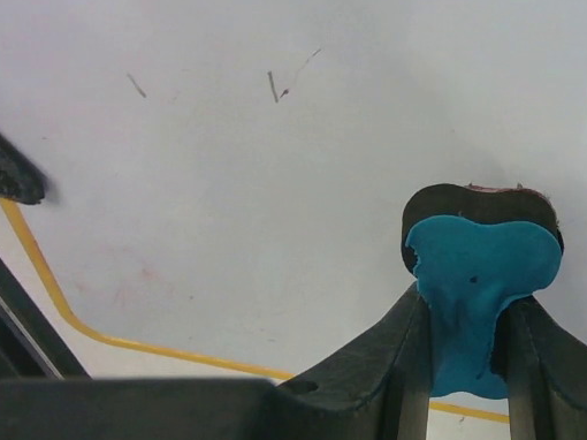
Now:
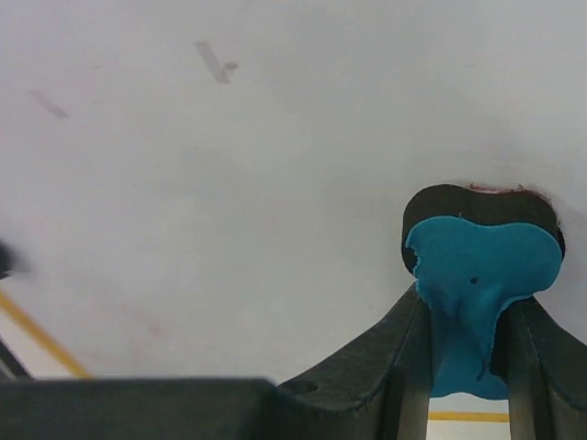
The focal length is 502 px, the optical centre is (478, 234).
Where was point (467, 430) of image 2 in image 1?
hidden
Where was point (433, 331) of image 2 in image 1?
on the gripper
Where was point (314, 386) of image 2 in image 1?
on the gripper
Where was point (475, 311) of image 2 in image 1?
moved
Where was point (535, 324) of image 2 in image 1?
on the gripper
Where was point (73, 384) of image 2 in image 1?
on the gripper
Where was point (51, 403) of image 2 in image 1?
on the gripper
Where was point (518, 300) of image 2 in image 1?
on the gripper
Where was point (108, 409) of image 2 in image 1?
on the gripper
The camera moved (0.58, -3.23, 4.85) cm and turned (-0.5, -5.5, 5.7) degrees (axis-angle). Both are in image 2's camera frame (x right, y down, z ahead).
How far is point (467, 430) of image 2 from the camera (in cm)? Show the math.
In image 1: hidden, so can't triangulate
Depth ~ 22.3 cm
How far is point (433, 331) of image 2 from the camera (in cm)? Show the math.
In image 1: it moves with the camera, so can't triangulate
Depth ~ 12.6 cm
